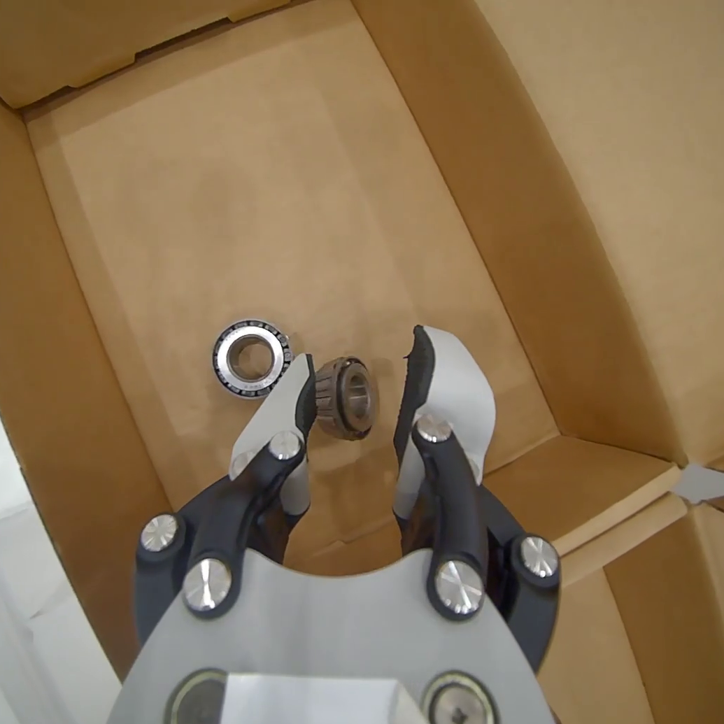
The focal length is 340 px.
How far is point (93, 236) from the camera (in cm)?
16.7
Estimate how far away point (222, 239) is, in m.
0.17
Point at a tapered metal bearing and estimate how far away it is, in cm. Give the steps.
Location: (343, 399)
Edges: (346, 357), (346, 439)
Apparent span = 439 − 357 = 82 px
True span ≈ 3.2 cm
Distance = focal length × true span ÷ apparent span = 340 × 3.2 ÷ 82 = 13.3 cm
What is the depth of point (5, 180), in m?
0.14
